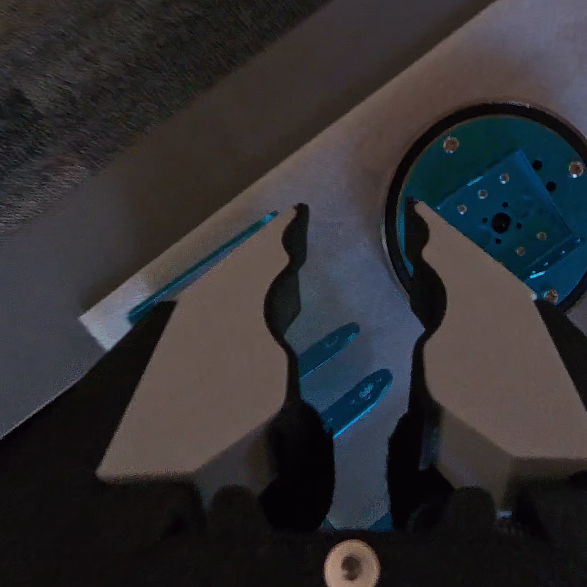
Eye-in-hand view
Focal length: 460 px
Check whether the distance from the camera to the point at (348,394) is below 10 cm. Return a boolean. false
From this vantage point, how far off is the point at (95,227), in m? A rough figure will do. around 0.20 m
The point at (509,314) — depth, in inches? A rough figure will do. around 3 in
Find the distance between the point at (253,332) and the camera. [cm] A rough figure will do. around 9 cm
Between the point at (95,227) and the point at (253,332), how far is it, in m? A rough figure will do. around 0.14 m
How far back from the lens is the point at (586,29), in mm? around 167 mm
